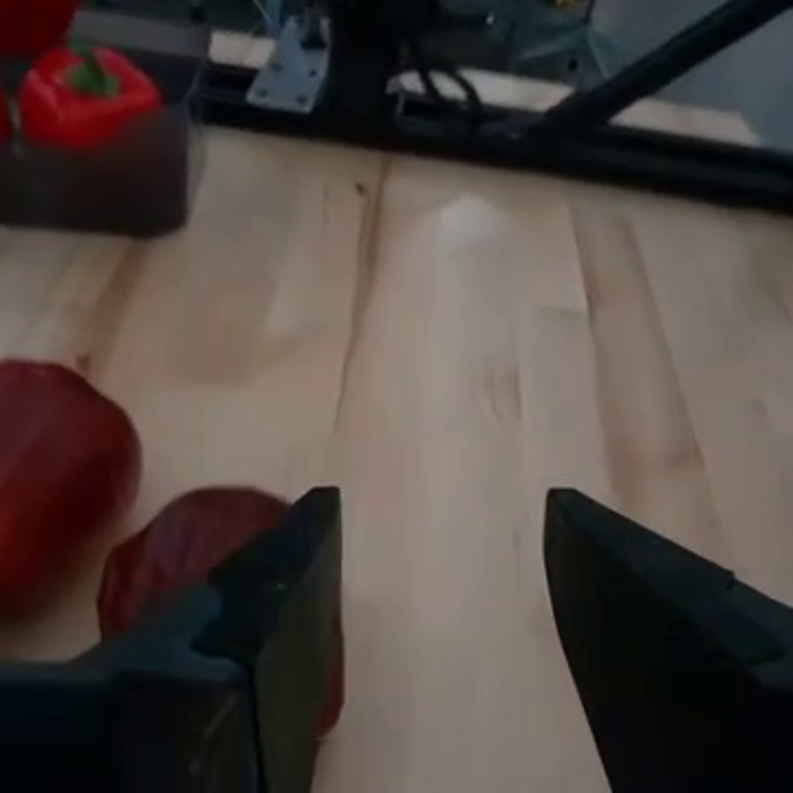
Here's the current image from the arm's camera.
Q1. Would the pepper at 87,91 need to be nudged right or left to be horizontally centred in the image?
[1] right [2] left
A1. [1] right

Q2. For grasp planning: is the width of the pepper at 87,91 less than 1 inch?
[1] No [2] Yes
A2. [1] No

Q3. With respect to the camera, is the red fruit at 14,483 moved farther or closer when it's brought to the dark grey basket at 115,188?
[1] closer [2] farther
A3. [2] farther

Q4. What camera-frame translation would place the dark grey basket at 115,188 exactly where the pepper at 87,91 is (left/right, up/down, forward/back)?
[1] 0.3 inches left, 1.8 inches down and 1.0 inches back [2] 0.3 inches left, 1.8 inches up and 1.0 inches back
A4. [2] 0.3 inches left, 1.8 inches up and 1.0 inches back

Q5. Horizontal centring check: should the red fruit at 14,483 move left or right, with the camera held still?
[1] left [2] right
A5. [2] right

